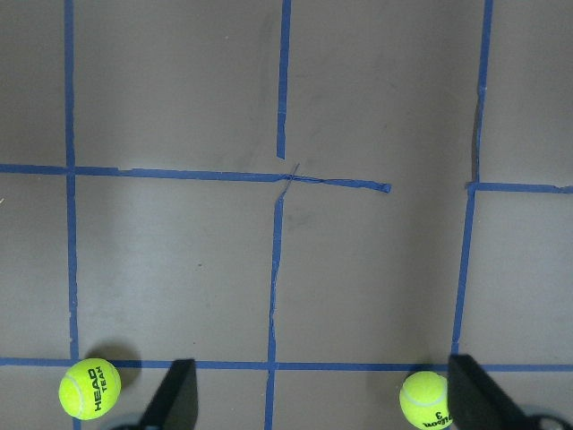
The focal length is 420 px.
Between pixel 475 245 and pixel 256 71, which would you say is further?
pixel 475 245

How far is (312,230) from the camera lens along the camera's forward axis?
0.509 metres

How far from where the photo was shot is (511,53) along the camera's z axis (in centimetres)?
49.3

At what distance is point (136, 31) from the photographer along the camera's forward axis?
18.31 inches

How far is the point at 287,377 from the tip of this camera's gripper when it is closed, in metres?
0.402

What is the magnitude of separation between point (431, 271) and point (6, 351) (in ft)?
1.756

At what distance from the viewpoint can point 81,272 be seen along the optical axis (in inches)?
19.66

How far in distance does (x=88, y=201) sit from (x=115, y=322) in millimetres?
152

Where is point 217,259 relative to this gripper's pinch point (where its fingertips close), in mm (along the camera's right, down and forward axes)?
(-98, -6, 346)

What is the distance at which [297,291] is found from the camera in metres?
0.518

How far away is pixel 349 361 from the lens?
535 millimetres

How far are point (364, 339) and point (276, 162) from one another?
0.822 feet

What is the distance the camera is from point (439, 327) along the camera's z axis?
53.6 cm

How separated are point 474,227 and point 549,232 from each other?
0.098m

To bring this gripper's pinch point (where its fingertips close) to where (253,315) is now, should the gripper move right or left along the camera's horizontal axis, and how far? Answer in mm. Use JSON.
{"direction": "left", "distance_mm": 54}

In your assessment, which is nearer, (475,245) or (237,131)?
(237,131)

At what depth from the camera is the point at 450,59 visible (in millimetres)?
490

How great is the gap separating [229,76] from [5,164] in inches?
10.90

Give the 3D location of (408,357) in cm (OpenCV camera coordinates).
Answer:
(15.7, 18.3, 53.9)

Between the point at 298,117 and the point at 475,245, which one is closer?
the point at 298,117

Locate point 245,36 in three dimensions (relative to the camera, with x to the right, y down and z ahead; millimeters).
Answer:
(-48, -205, 473)

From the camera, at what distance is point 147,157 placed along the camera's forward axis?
48.5 centimetres

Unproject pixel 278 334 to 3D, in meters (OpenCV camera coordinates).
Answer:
(-0.011, 0.149, 0.525)

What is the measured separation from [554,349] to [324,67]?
47.4 centimetres

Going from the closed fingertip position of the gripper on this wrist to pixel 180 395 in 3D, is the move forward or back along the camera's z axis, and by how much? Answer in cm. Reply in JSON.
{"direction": "back", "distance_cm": 3.6}
